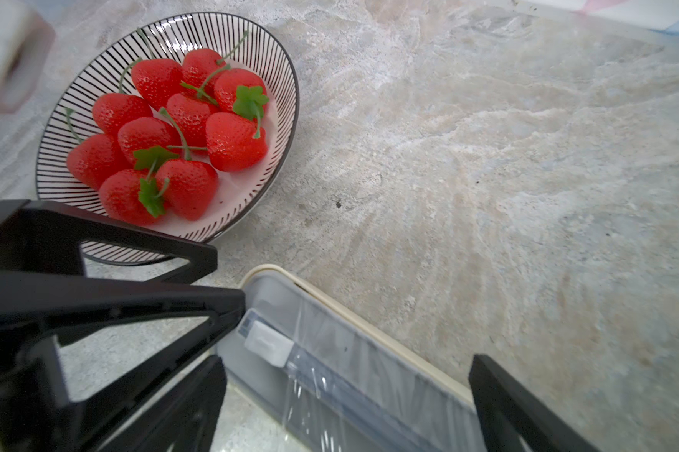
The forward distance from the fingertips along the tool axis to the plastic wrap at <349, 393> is 0.6 cm.
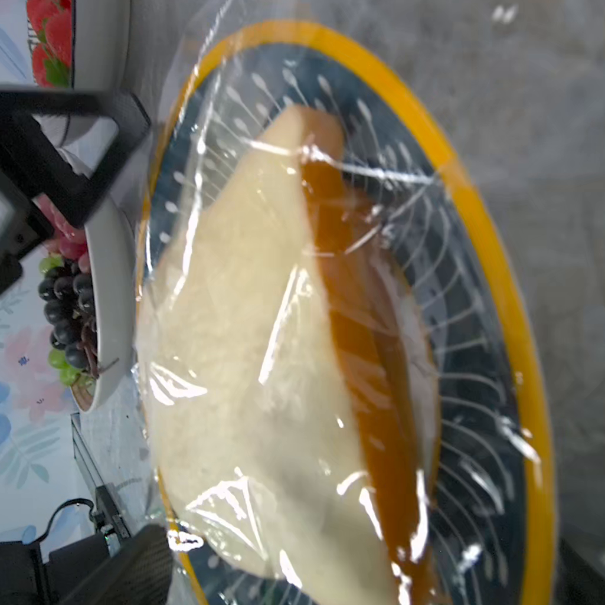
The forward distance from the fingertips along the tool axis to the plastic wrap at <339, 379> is 0.9 cm.
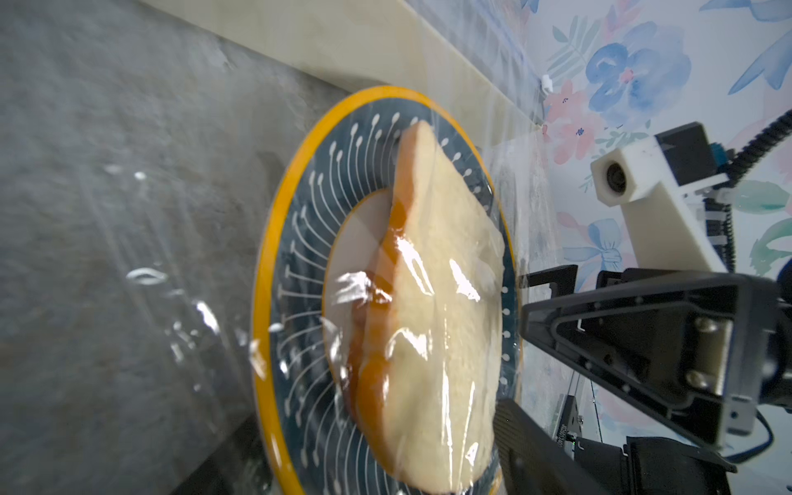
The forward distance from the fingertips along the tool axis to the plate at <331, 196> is 4.2 cm.
